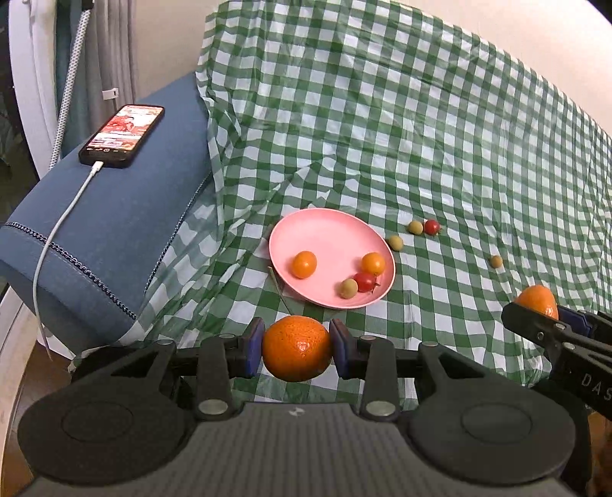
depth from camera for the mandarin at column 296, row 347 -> About 11.6cm.
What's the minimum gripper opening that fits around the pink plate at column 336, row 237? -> About 19.7cm.
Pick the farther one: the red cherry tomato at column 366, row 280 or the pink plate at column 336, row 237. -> The pink plate.
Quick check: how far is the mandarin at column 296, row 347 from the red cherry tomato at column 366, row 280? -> About 30.1cm.
